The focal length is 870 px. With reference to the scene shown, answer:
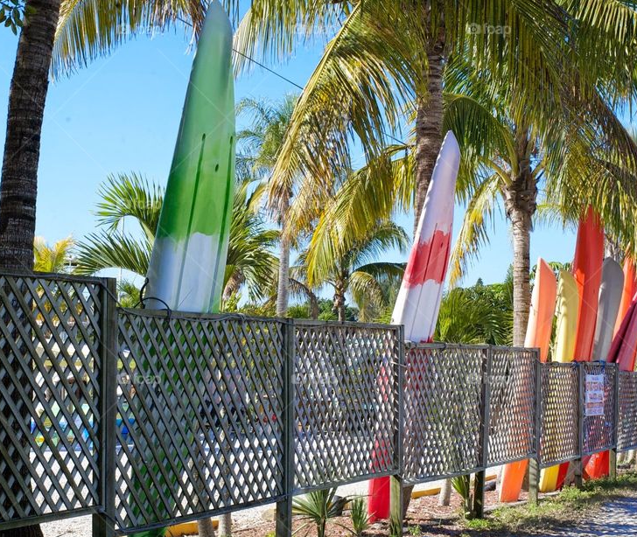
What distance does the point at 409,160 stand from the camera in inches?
521

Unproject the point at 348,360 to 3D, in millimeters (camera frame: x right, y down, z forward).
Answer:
(265, 811, 7666)

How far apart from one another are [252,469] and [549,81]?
18.9ft

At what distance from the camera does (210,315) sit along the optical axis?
6.16 m

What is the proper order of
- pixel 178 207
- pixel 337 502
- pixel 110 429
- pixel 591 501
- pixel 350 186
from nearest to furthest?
1. pixel 110 429
2. pixel 178 207
3. pixel 337 502
4. pixel 591 501
5. pixel 350 186

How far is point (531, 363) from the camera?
439 inches

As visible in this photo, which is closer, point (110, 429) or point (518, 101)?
point (110, 429)

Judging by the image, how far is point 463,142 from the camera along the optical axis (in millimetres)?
12116

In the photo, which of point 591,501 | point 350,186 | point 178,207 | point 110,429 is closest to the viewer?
point 110,429

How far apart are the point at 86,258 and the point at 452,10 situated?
5.87 m

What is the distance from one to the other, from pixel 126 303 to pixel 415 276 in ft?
45.3

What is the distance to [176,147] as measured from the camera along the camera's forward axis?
7.19m

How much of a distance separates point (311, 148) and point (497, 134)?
372 cm

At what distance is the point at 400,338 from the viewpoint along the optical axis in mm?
8372

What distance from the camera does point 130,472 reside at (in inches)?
222

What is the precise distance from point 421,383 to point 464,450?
1142 mm

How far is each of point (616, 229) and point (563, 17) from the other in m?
5.59

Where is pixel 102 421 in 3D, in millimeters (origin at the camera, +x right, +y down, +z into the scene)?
(-1286, 910, 5157)

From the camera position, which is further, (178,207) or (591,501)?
(591,501)

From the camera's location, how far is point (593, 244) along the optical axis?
46.4ft

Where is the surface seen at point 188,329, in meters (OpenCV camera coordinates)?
(-0.89, 0.42, 5.98)

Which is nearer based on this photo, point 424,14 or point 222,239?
point 222,239

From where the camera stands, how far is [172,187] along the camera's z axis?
7.09 m
